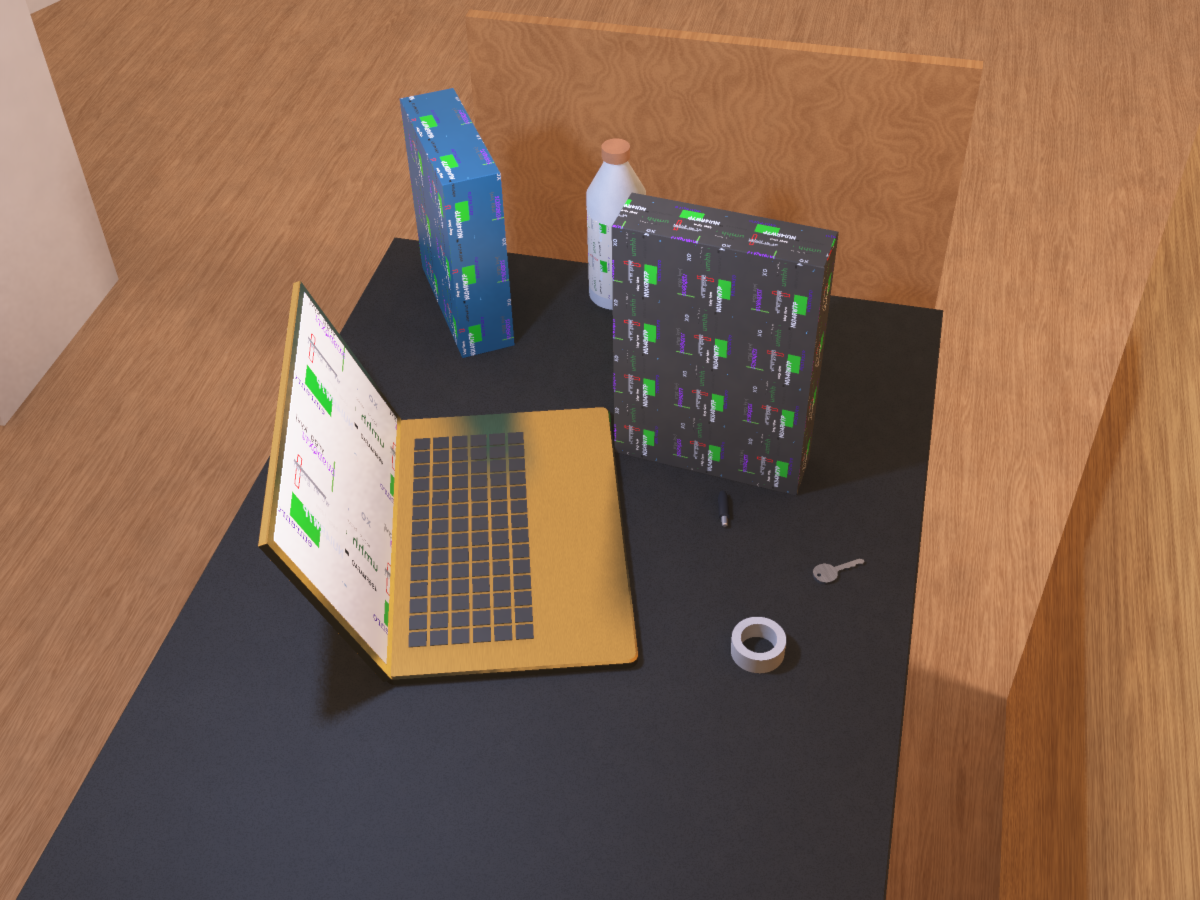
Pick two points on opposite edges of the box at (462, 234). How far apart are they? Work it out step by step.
Physical span ≈ 28.3 cm
Opposite edges: (443, 90), (479, 353)
Apparent span = √((479 − 443)² + (353 − 90)²) = 265 px
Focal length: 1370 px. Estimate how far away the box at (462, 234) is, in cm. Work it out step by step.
Distance = focal length × physical span ÷ apparent span = 1370 × 28.3 ÷ 265 = 146.3 cm
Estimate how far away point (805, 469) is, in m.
1.373
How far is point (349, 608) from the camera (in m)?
1.155
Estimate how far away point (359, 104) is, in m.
3.241
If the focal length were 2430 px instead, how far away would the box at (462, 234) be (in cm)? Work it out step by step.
Distance = focal length × physical span ÷ apparent span = 2430 × 28.3 ÷ 265 = 259.5 cm
